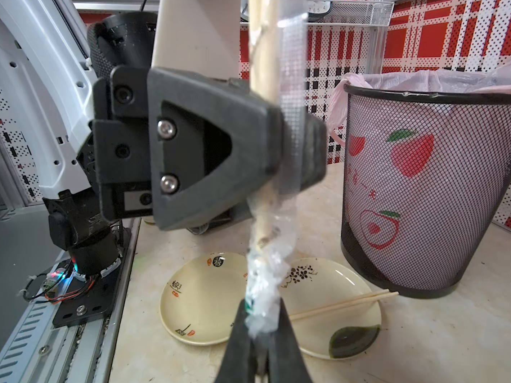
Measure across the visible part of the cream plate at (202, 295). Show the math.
Actual size ≈ 14.2 cm
Edge pixels: (192, 344), (211, 254)
Size in pixels = sqrt((211 - 192)^2 + (344 - 254)^2) = 92 px
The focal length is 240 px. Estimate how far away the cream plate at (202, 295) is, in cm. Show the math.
Distance from the camera = focal length * actual size / size in pixels = 240 * 14.2 / 92 = 37.0 cm
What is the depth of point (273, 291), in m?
0.077
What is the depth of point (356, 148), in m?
0.347
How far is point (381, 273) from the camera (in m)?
0.371
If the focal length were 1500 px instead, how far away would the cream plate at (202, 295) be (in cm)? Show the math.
Distance from the camera = focal length * actual size / size in pixels = 1500 * 14.2 / 92 = 231.5 cm
